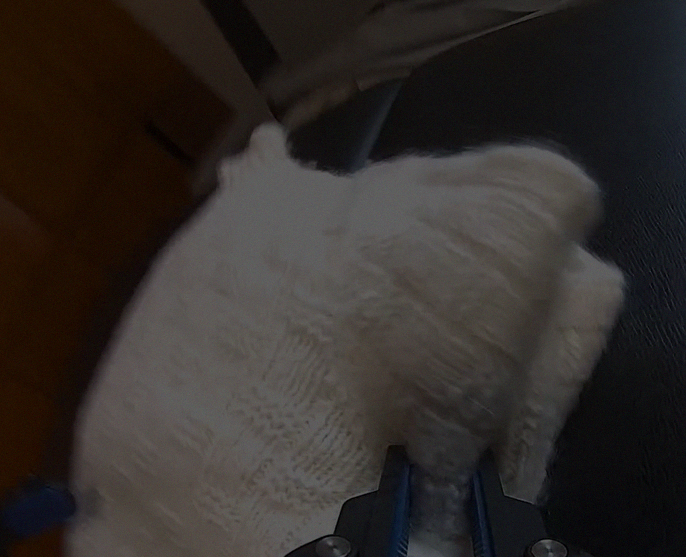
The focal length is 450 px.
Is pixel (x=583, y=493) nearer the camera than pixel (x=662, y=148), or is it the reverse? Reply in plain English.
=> Pixel (x=583, y=493) is closest.
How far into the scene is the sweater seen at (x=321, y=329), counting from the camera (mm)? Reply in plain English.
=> Close to 135 millimeters.
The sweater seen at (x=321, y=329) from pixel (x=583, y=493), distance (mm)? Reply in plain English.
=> Roughly 98 millimeters.
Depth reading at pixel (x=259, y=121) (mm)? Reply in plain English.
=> 993 millimeters, roughly.
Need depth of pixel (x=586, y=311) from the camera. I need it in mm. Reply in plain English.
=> Pixel (x=586, y=311) sits about 136 millimeters away.
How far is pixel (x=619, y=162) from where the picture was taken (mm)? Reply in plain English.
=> It's 181 millimeters away.
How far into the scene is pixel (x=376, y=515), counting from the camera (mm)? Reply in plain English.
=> About 82 millimeters from the camera.
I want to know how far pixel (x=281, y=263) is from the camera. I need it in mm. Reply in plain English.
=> It's 167 millimeters away.
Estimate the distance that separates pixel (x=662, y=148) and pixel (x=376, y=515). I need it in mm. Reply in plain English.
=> 201 millimeters
